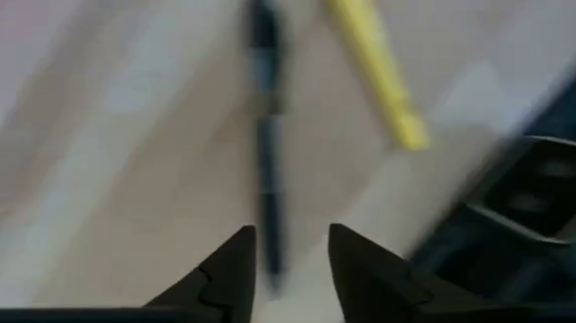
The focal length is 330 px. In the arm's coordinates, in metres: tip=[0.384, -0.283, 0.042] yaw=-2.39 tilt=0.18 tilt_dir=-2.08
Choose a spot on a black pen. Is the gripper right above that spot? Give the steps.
Black pen: pixel (267, 196)
Spot straight below the gripper: (267, 193)
Offset right in the image ≈ 0.000 m
Offset up in the image ≈ -0.001 m
Image right, in the arm's axes = (cos(yaw), sin(yaw)) = (cos(-2.39), sin(-2.39)) = (-0.731, -0.683)
Image up, in the arm's axes = (-sin(yaw), cos(yaw)) = (0.683, -0.731)
Move = offset right × image right + offset up × image up = 0.000 × (-0.731, -0.683) + (-0.001) × (0.683, -0.731) = (-0.001, 0.001) m
Goal = tip + move = (0.384, -0.283) + (-0.001, 0.001) = (0.383, -0.282) m
Distance to move = √((-0.001)² + 0.001²) = 0.001 m
Lined up (within 0.02 m)? 0.001 < 0.02, so yes
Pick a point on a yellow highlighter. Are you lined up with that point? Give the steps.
Yellow highlighter: pixel (372, 74)
Spot straight below the gripper: (267, 193)
Offset right in the image ≈ 0.047 m
Offset up in the image ≈ 0.052 m
Image right, in the arm's axes = (cos(yaw), sin(yaw)) = (cos(-2.39), sin(-2.39)) = (-0.731, -0.683)
Image up, in the arm's axes = (-sin(yaw), cos(yaw)) = (0.683, -0.731)
Move = offset right × image right + offset up × image up = 0.047 × (-0.731, -0.683) + 0.052 × (0.683, -0.731) = (0.001, -0.070) m
Goal = tip + move = (0.384, -0.283) + (0.001, -0.070) = (0.385, -0.353) m
Distance to move = √(0.001² + (-0.070)²) = 0.070 m
Lined up (within 0.02 m)? 0.070 ≥ 0.02, so no
